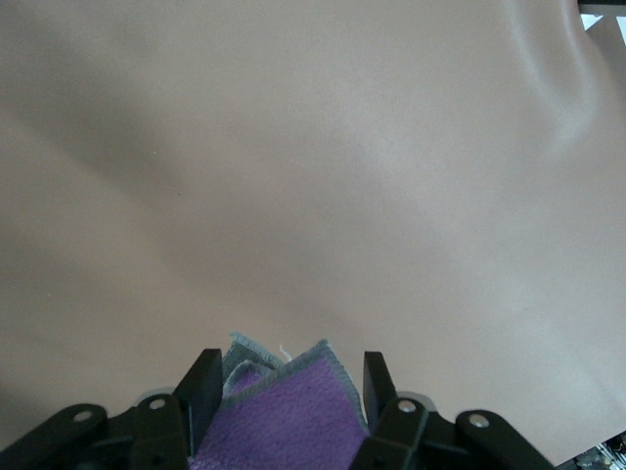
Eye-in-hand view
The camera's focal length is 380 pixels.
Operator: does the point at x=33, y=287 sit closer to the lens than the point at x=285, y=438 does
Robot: no
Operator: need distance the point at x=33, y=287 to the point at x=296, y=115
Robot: 38.8 centimetres
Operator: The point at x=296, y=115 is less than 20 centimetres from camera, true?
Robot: no
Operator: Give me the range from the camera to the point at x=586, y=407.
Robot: 95.4 centimetres
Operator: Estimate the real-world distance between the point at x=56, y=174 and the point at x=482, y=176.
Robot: 51.6 centimetres
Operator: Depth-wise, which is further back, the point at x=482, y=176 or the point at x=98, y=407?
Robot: the point at x=482, y=176
